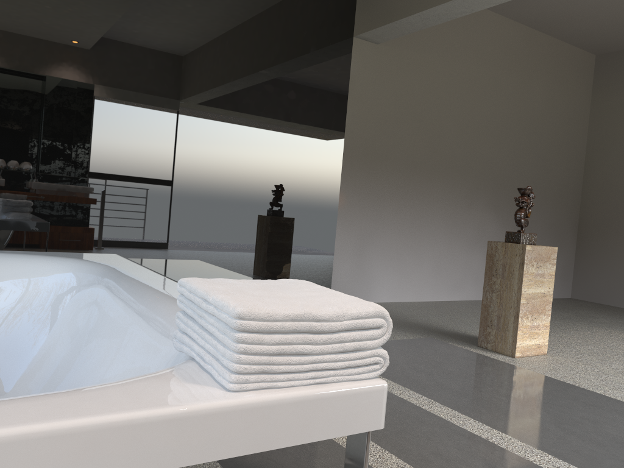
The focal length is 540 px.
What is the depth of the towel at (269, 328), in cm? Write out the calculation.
Endpoints: (174, 332), (390, 336)
Actual size ≈ 40.3 cm
Apparent size = √((390 − 174)² + (336 − 332)²) = 216 px
Depth = focal length × actual size / apparent size = 540 × 40.3 / 216 = 100.8 cm
